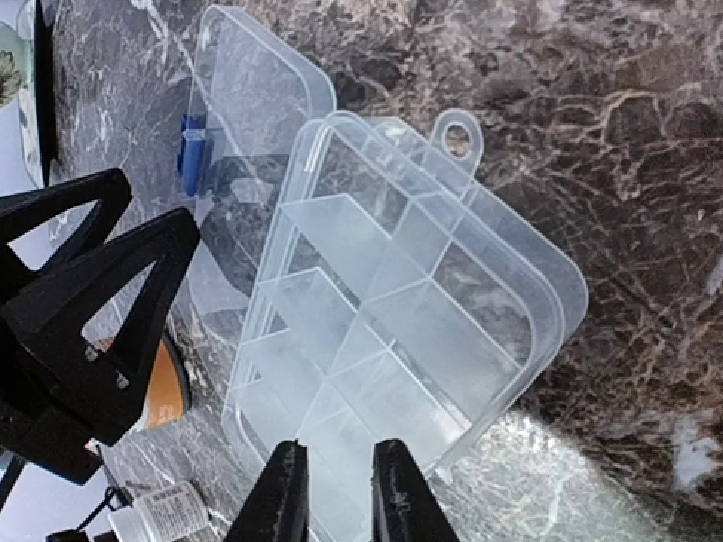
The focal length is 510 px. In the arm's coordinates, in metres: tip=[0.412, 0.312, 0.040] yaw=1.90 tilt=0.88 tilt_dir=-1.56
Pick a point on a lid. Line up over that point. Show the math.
Lid: at (410, 305)
Spot straight below the gripper: (427, 411)
Error right in the image ≈ -0.006 m
Error up in the image ≈ 0.026 m
Image right, in the arm's axes = (cos(yaw), sin(yaw)) = (cos(1.90), sin(1.90)) = (-0.323, 0.946)
Image up, in the arm's axes = (-sin(yaw), cos(yaw)) = (-0.946, -0.323)
Move = error right × image right + error up × image up = -0.006 × (-0.323, 0.946) + 0.026 × (-0.946, -0.323) = (-0.023, -0.014) m
Target = tip + move = (0.412, 0.312) + (-0.023, -0.014) = (0.389, 0.298) m
Length of the move = √((-0.023)² + (-0.014)²) = 0.027 m
Lined up to begin with (within 0.02 m)? 0.027 ≥ 0.02, so no
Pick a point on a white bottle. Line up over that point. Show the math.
White bottle: at (169, 514)
Spot straight below the gripper: (427, 411)
Error right in the image ≈ -0.170 m
Error up in the image ≈ -0.166 m
Image right, in the arm's axes = (cos(yaw), sin(yaw)) = (cos(1.90), sin(1.90)) = (-0.323, 0.946)
Image up, in the arm's axes = (-sin(yaw), cos(yaw)) = (-0.946, -0.323)
Move = error right × image right + error up × image up = -0.170 × (-0.323, 0.946) + (-0.166) × (-0.946, -0.323) = (0.212, -0.107) m
Target = tip + move = (0.412, 0.312) + (0.212, -0.107) = (0.624, 0.205) m
Length of the move = √(0.212² + (-0.107)²) = 0.237 m
Lined up to begin with (within 0.02 m)? 0.237 ≥ 0.02, so no
